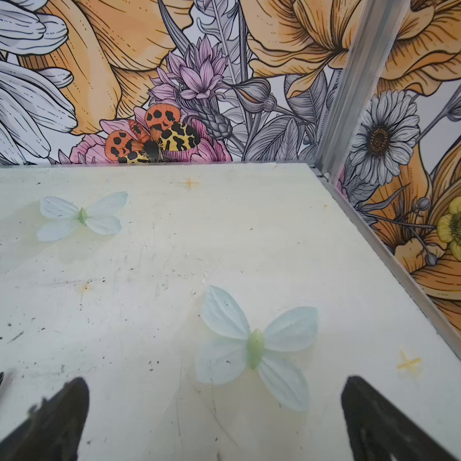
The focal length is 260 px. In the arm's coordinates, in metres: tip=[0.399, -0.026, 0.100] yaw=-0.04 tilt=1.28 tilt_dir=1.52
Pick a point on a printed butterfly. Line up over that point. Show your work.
Printed butterfly: at (247, 348)
Going straight down, the gripper lands at: (207, 450)
Error right in the image ≈ 0.032 m
Error up in the image ≈ 0.061 m
Image right, in the arm's axes = (cos(yaw), sin(yaw)) = (cos(-0.04), sin(-0.04)) = (0.999, -0.040)
Image up, in the arm's axes = (-sin(yaw), cos(yaw)) = (0.040, 0.999)
Move = error right × image right + error up × image up = 0.032 × (0.999, -0.040) + 0.061 × (0.040, 0.999) = (0.034, 0.060) m
New position = tip + move = (0.399, -0.026) + (0.034, 0.060) = (0.433, 0.034) m
Distance to move = √(0.034² + 0.060²) = 0.069 m
Lined up already (within 0.02 m)? 0.069 ≥ 0.02, so no
